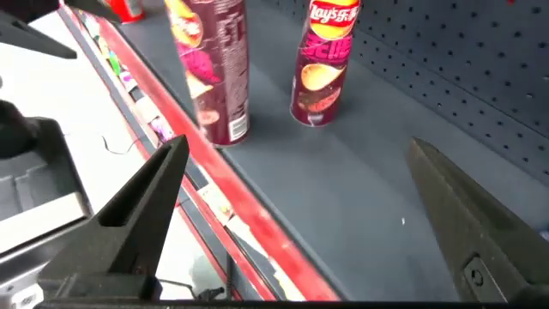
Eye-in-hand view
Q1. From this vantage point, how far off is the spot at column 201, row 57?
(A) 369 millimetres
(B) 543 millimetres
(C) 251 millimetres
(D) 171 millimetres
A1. C

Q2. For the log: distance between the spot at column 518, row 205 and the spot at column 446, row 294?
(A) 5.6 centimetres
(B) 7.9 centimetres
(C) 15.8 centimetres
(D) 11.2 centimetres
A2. C

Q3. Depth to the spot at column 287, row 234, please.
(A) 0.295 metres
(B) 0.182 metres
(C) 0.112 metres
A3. A

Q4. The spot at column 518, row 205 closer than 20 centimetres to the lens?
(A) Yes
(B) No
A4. B

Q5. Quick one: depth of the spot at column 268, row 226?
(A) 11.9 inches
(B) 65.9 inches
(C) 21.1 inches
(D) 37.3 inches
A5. A

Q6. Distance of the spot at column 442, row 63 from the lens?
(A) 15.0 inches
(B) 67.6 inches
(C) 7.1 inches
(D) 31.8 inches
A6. A

